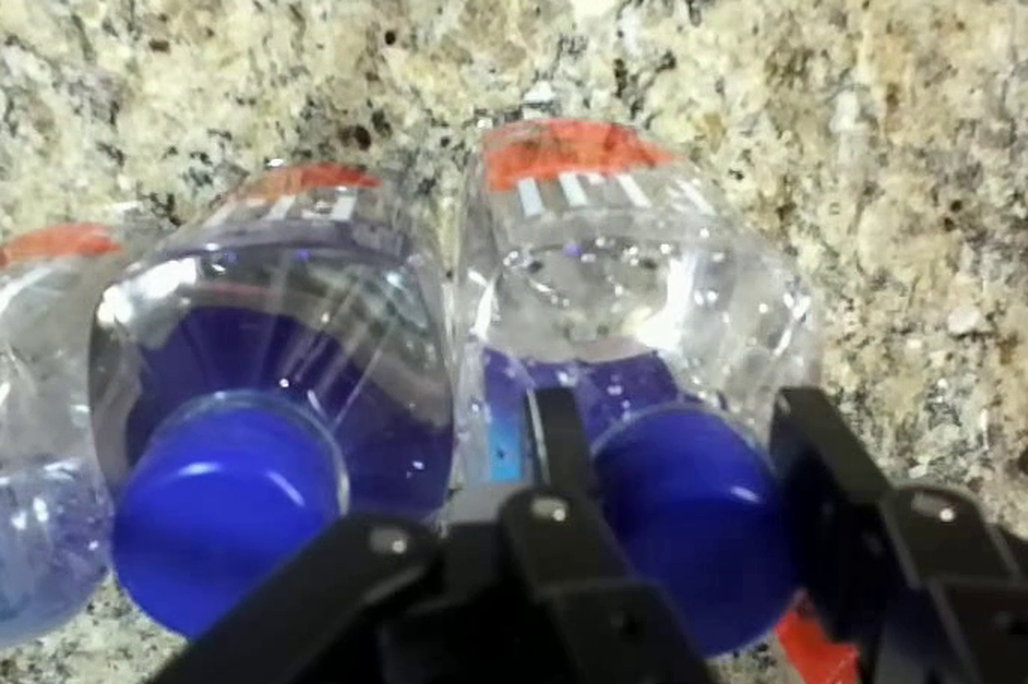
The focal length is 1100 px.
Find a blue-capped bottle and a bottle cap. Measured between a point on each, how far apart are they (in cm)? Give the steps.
Blue-capped bottle: at (281, 431), depth: about 15.5 cm
Bottle cap: at (228, 503), depth: about 14.5 cm
Difference across the image: about 1.0 cm
Depth difference = 15.5 - 14.5 = 1.0 cm
Total distance = sqrt(difference across the image^2 + depth difference^2) = sqrt(1.0^2 + 1.0^2) = 1.4 cm
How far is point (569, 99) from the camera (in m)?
0.31
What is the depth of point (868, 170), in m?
0.32
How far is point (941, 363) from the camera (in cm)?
33.8
